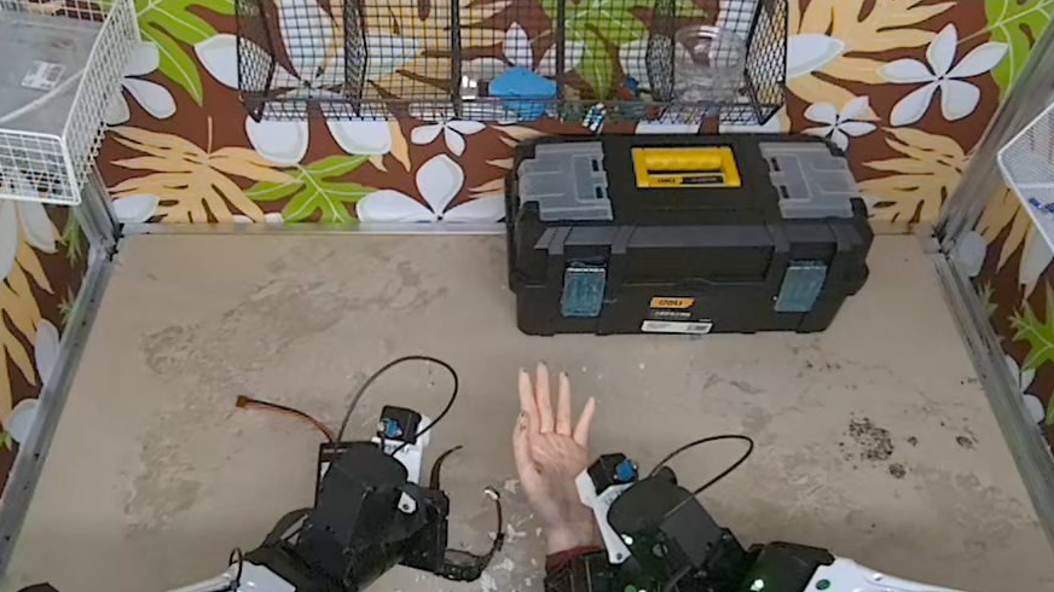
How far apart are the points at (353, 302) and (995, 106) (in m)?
0.853
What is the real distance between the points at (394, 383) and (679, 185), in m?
0.414
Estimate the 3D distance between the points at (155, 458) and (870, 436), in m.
0.826
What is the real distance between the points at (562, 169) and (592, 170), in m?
0.036
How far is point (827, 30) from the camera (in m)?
1.032
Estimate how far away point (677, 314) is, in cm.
107.6
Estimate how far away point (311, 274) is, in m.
1.190
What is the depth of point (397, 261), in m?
1.203
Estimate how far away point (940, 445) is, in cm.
102.9
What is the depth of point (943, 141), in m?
1.163
